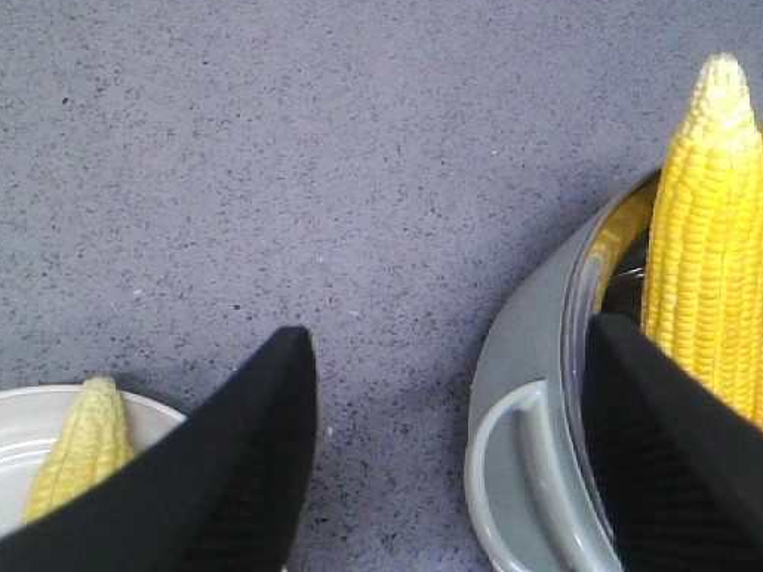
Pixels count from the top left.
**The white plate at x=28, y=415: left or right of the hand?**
left

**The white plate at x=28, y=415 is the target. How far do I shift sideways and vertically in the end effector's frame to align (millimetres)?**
175 millimetres to the left, 133 millimetres down

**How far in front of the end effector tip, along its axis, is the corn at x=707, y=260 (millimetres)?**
161 millimetres

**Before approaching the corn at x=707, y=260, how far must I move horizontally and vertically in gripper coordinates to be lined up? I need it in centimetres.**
10.6 centimetres to the right, 6.4 centimetres down

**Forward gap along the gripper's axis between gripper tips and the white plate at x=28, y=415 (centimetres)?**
15.8 centimetres

